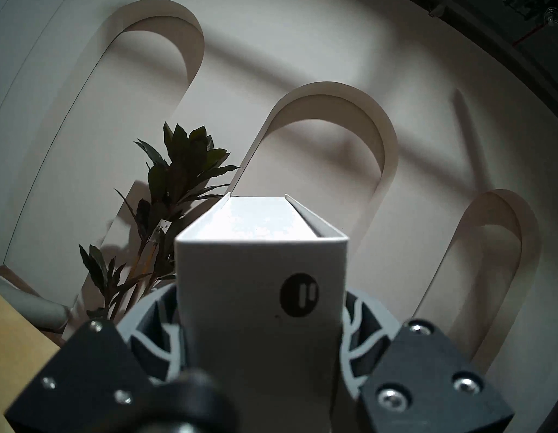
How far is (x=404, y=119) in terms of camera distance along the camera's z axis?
149.0cm

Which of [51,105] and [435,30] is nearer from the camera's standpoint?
[51,105]

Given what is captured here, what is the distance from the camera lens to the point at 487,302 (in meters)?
1.740

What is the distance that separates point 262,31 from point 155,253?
1414 mm

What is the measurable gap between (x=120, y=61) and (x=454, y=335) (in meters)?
2.987

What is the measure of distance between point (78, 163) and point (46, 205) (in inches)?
15.33

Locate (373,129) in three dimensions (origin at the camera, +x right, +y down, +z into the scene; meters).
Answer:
(0.617, -0.559, 1.673)

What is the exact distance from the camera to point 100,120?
1569 mm

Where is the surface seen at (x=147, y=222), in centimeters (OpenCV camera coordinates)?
(-67.9, 3.2, 131.1)

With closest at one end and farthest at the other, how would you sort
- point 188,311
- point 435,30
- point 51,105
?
point 188,311, point 51,105, point 435,30

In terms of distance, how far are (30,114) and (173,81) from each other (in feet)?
3.199

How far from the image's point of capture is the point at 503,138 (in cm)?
152.8

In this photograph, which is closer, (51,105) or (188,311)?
(188,311)

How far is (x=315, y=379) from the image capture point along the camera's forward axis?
8.8cm

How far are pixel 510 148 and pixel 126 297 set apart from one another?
8.294 feet

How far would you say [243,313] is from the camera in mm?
81

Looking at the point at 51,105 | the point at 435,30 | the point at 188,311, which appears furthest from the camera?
the point at 435,30

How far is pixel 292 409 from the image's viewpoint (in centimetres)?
9.0

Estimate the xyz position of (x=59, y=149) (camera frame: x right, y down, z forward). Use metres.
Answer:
(-1.500, -0.446, 1.556)

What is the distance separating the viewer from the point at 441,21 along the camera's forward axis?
149.4 centimetres

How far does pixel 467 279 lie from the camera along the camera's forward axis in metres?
1.729

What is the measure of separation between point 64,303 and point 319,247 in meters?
2.176
